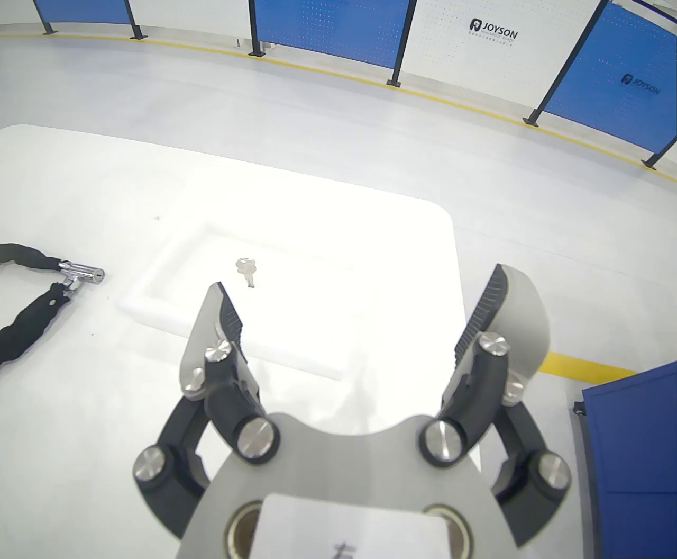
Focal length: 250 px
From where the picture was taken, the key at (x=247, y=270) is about 318 mm away.
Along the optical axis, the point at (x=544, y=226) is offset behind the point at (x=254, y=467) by 1571 mm.
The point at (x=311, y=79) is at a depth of 2464 mm.
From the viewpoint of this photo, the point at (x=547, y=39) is 2044 mm away.
